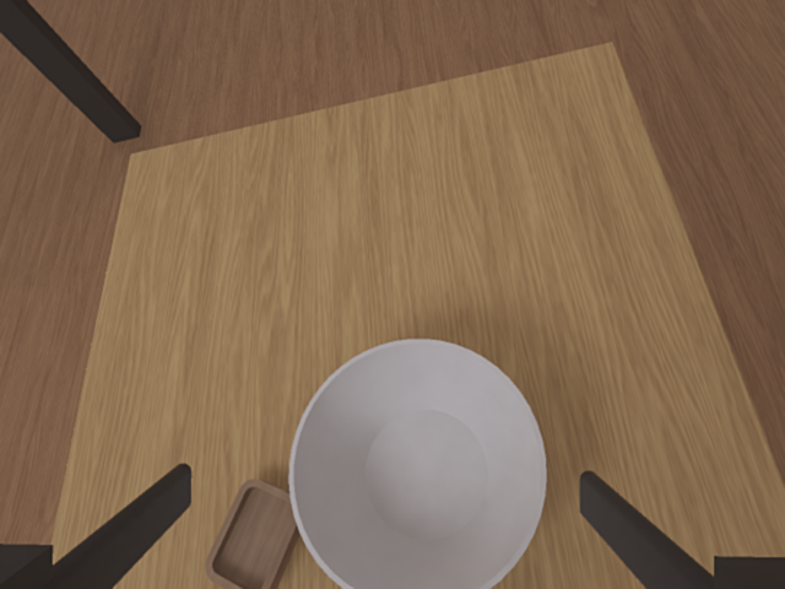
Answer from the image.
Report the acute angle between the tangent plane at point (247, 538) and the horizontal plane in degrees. 0°
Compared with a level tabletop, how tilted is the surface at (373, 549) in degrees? 51°
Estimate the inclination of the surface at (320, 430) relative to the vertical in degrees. 28°
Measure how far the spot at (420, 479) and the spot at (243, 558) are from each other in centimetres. 13.6 centimeters
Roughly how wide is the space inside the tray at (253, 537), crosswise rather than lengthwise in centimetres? 4.2 centimeters
